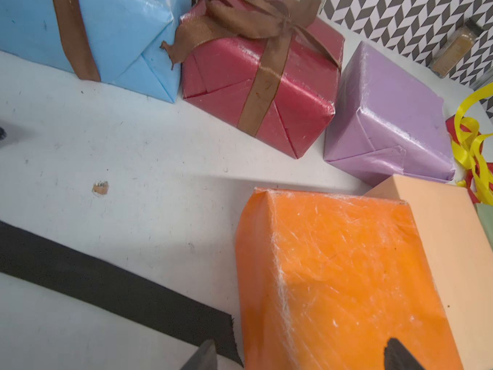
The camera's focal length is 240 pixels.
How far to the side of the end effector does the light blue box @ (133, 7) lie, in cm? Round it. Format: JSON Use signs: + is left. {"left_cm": 10}
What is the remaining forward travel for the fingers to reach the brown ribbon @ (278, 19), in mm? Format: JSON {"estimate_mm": 213}
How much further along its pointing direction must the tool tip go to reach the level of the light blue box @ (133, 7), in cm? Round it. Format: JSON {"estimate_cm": 15}
